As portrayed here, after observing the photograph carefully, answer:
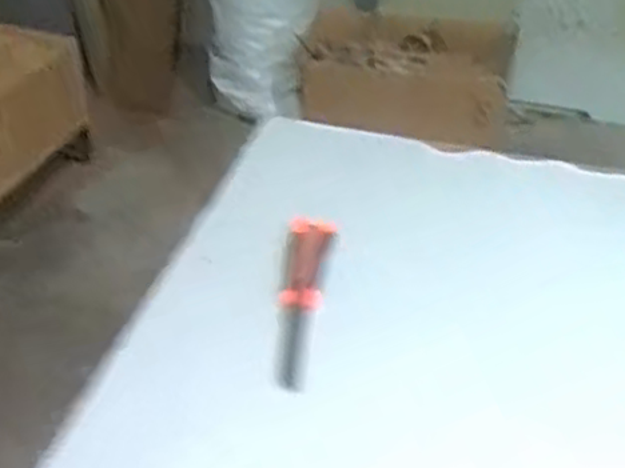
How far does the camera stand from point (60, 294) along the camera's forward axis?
220.9cm

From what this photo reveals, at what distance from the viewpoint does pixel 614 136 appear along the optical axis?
8.641 ft

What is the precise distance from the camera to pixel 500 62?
245.2 cm

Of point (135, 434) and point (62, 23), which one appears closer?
point (135, 434)

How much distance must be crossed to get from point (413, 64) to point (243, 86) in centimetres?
59.6

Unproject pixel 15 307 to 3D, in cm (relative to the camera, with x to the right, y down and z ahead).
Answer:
(-70.3, 17.4, 199.3)

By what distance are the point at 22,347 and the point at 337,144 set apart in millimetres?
1201

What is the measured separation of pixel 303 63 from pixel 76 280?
92.4 centimetres

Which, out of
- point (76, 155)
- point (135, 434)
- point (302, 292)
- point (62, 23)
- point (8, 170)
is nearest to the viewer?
point (135, 434)

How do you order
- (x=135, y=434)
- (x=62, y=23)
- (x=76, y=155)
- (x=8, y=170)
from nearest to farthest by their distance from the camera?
1. (x=135, y=434)
2. (x=8, y=170)
3. (x=62, y=23)
4. (x=76, y=155)

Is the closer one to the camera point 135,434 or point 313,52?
point 135,434

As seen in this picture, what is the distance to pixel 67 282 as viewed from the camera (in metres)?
2.224

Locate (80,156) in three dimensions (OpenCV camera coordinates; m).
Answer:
(-0.696, -0.233, 2.527)

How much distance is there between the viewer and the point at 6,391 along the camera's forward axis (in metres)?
1.833

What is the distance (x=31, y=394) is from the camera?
6.051 ft

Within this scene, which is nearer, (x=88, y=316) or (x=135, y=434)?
(x=135, y=434)

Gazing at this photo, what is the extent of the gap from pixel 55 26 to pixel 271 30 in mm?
581

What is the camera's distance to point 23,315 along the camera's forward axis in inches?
78.32

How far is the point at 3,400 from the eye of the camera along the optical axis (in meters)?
1.819

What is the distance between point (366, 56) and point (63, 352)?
1.190m

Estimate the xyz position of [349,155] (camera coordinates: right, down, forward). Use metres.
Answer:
(0.043, -0.092, 0.995)

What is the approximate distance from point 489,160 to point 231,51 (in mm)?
1729

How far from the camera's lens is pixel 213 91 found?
2.872m
